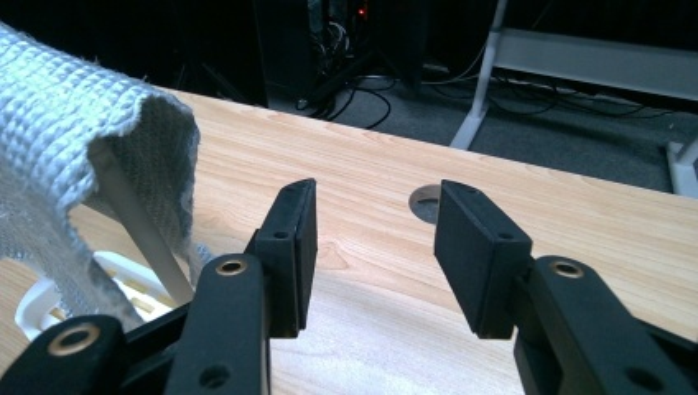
Query: For point (328, 78) and point (506, 181), how much farther from the camera is the first in feet? Leave out the unit.
Result: 4.4
Query: What depth would a depth sensor at the camera report for point (590, 139) in feet? Leave out the unit.
Result: 4.7
Query: Say which is nearer to the lens: point (293, 171) or point (619, 38).
Result: point (293, 171)
Query: So how far away from us is point (474, 60) in this picture in feet? Leave out the unit.
Result: 5.6
Query: From this vantage point, how far off is point (249, 41) in feet? Leave out the unit.
Result: 4.2
Query: How far are point (293, 171) and point (249, 41) from each other in feet? Leave out the unit.
Result: 3.6
